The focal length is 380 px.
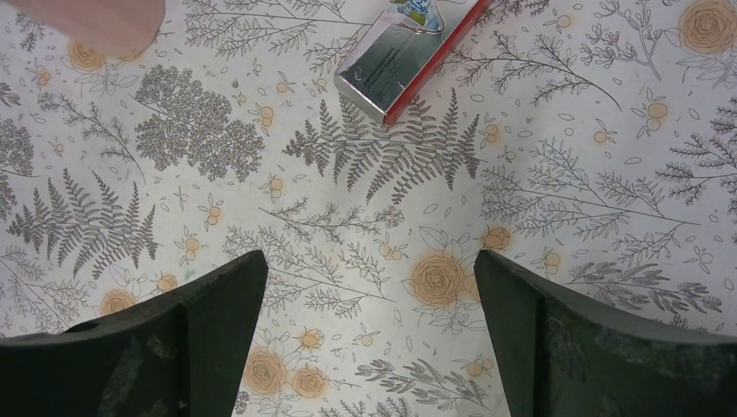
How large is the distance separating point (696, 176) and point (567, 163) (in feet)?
0.292

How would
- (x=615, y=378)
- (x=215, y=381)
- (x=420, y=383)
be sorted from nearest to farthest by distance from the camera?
1. (x=615, y=378)
2. (x=215, y=381)
3. (x=420, y=383)

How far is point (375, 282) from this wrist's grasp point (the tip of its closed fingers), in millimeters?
163

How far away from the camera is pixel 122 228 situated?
33.8 centimetres

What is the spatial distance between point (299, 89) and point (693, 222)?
0.315m

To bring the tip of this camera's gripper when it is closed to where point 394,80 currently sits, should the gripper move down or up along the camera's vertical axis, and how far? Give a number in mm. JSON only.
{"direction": "up", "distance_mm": 108}

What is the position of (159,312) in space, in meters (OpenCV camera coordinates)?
(-0.049, 0.023, 0.085)

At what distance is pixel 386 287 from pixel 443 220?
0.234ft

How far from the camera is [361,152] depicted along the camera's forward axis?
30.3cm

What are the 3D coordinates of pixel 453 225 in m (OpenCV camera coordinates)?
(0.064, 0.010, 0.296)

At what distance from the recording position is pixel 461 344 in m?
0.300

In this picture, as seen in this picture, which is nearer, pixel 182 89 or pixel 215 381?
pixel 215 381

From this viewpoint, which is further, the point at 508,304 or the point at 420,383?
the point at 420,383

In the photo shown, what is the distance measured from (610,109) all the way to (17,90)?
510mm

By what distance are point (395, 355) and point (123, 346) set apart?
0.876 ft

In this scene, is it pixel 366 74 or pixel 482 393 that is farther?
pixel 482 393

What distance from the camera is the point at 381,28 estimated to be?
0.254m

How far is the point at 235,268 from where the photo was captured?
12.0cm

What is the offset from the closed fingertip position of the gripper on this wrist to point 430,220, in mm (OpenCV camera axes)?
(47, -12, 149)

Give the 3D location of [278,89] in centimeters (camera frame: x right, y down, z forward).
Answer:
(-7.7, -10.1, 30.9)

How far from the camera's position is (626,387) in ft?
0.202

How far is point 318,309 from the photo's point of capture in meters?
0.315

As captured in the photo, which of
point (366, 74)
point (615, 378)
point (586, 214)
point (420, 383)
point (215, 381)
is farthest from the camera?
point (420, 383)

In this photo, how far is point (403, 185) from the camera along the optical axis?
299mm

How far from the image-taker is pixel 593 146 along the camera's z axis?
27.8cm

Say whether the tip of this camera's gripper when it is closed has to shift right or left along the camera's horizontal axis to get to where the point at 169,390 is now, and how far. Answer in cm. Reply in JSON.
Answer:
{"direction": "left", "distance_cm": 4.3}

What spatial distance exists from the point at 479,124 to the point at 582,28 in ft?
0.331
